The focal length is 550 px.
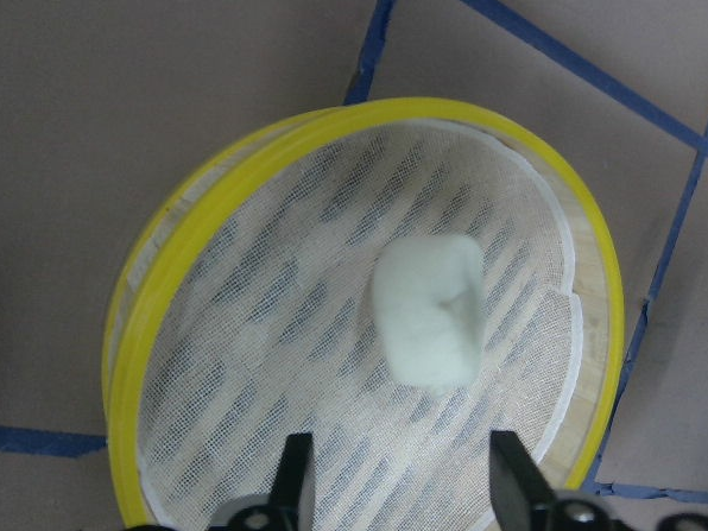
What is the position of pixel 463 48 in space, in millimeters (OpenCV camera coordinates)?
(52, -103, 262)

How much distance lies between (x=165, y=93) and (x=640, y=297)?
30.5cm

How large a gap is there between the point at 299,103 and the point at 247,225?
61 mm

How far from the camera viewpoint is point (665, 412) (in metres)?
0.39

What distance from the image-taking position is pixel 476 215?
24.7 centimetres

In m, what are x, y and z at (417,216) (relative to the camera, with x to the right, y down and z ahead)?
(0.028, -0.021, 0.240)

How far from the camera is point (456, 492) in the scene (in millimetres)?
276

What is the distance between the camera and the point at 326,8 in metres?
0.23

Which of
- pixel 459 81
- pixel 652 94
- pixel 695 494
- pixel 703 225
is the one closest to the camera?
pixel 459 81

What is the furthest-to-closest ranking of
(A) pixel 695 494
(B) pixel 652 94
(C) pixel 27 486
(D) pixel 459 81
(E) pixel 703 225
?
1. (A) pixel 695 494
2. (E) pixel 703 225
3. (B) pixel 652 94
4. (D) pixel 459 81
5. (C) pixel 27 486

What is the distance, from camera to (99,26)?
0.644 ft

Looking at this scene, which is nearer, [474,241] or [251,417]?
[251,417]

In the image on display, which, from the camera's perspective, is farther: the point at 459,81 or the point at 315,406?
the point at 459,81

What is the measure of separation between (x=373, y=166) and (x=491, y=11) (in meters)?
0.11

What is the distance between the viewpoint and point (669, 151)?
339mm

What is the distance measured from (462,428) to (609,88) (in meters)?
0.20

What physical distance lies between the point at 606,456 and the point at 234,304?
28.5cm

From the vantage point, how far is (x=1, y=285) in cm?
19.7

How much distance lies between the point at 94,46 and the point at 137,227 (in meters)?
0.07

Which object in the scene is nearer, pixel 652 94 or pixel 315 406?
pixel 315 406

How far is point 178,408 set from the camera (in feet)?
0.70

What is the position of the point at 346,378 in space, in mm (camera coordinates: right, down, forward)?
(-3, 51, 247)

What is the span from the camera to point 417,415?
26.6cm
